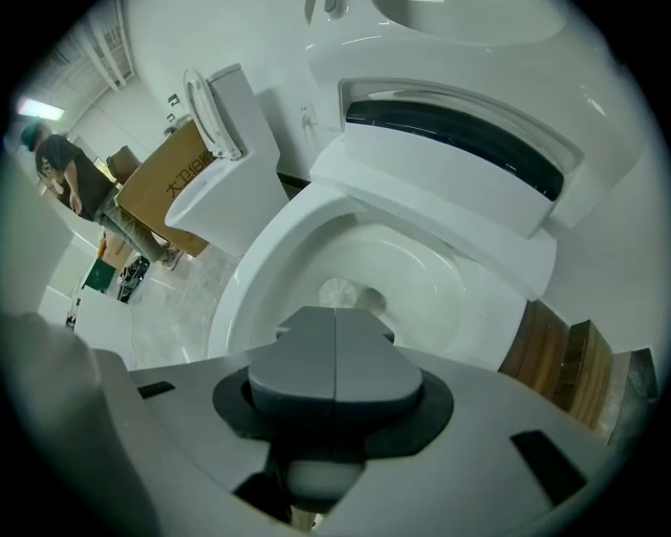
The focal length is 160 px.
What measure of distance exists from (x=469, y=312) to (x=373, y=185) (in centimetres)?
22.2

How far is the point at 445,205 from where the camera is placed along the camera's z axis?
0.166 m

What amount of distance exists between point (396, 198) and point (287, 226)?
0.562 feet

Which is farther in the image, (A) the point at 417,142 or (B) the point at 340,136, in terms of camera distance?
(B) the point at 340,136

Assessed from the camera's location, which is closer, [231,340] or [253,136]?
[231,340]

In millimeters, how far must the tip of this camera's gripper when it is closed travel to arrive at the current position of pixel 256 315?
171

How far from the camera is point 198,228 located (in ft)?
1.741

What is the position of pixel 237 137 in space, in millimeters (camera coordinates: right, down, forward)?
(-355, -462, 430)

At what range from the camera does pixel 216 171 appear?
24.70 inches

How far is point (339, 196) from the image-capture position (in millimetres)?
260

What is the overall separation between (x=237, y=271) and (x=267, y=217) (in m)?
0.607

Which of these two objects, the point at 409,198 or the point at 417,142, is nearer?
the point at 417,142

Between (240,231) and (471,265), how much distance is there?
0.819m

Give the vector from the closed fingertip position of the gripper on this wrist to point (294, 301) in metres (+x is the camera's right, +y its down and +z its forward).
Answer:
(-0.075, 0.020, 0.201)

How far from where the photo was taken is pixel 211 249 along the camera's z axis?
888 millimetres

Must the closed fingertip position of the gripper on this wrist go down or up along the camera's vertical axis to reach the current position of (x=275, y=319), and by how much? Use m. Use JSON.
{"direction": "down", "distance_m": 0.049}

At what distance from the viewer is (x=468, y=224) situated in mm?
154

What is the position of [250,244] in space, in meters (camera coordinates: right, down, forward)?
(-0.440, -0.104, 0.761)

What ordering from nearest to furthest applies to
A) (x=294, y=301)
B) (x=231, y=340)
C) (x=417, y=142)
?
(x=417, y=142) < (x=231, y=340) < (x=294, y=301)

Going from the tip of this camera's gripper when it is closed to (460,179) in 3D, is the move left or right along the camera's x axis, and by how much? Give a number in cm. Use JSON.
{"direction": "right", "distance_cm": 14.9}

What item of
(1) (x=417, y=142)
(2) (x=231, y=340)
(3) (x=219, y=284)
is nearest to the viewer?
(1) (x=417, y=142)

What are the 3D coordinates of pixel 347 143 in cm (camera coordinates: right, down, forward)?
(2.0, -19.4, 21.6)

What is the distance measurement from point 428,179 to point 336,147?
0.581 feet

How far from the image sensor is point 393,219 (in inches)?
10.76

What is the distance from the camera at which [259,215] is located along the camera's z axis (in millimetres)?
708

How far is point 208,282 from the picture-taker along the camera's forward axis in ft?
2.524

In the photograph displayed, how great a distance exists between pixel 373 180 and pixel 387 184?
21 mm
